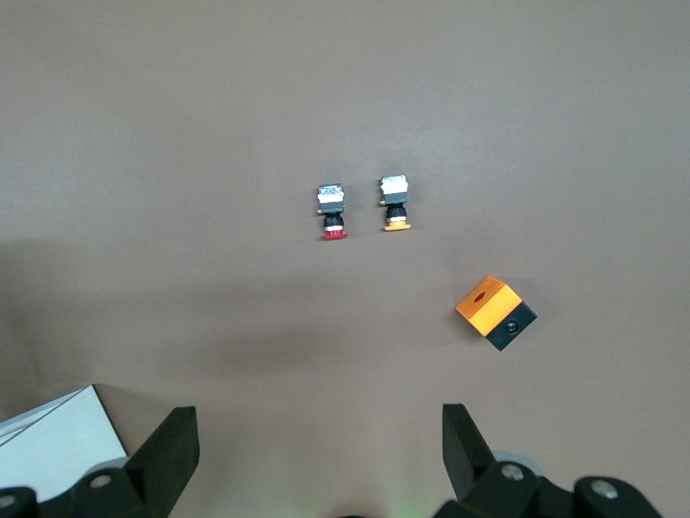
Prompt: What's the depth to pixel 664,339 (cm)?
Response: 64.4 cm

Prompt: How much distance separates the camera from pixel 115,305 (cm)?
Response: 64.6 cm

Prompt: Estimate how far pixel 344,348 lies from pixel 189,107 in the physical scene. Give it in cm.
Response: 42.7 cm

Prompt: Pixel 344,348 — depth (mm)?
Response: 651 mm

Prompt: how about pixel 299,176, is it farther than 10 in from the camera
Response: yes

